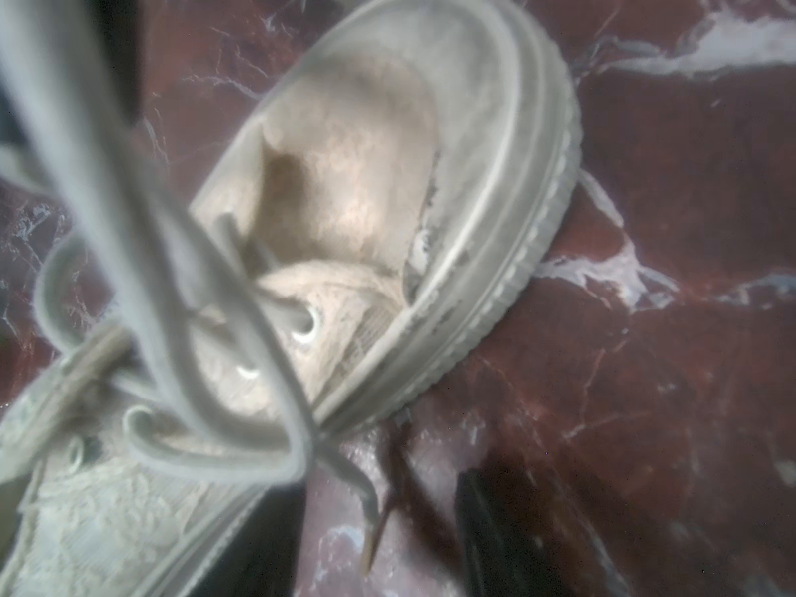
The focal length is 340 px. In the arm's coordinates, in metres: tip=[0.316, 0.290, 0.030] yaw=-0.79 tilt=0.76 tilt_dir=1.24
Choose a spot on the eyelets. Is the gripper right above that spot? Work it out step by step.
Eyelets: at (303, 332)
Going straight down, the gripper lands at: (403, 466)
Error right in the image: about -0.008 m
Error up in the image: about 0.039 m
Image right, in the arm's axes = (cos(yaw), sin(yaw)) = (cos(-0.79), sin(-0.79)) = (0.704, -0.710)
Image up, in the arm's axes = (-sin(yaw), cos(yaw)) = (0.710, 0.704)
Move = error right * image right + error up * image up = -0.008 * (0.704, -0.710) + 0.039 * (0.710, 0.704) = (0.022, 0.033) m
Goal = tip + move = (0.316, 0.290) + (0.022, 0.033) = (0.338, 0.323) m
Distance to move = sqrt(0.022^2 + 0.033^2) = 0.040 m
Lined up (within 0.02 m)? 0.040 >= 0.02, so no
